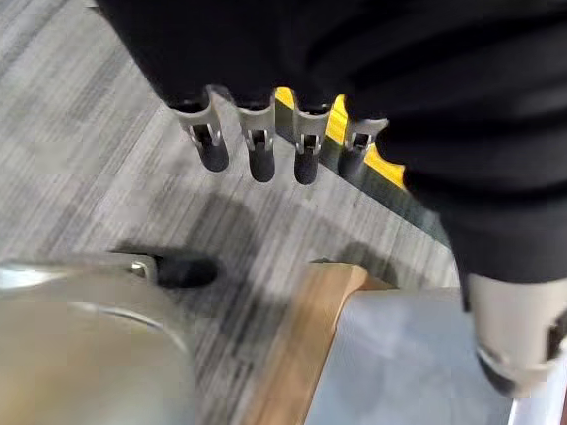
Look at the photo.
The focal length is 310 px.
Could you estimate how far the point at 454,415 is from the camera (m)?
0.256 m
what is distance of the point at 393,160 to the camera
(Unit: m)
0.072 m
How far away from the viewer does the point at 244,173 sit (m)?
0.613 m
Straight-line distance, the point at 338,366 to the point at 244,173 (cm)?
38.1 cm
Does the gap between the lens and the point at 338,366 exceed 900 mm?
nope
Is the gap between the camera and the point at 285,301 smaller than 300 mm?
nope
